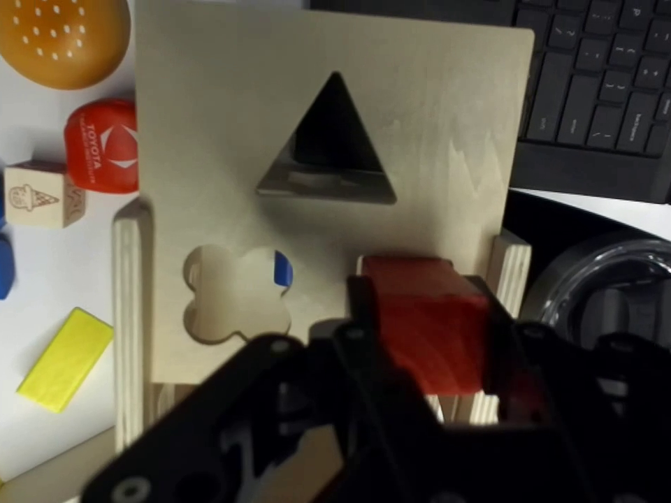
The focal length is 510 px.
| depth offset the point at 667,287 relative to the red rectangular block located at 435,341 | 5 cm |
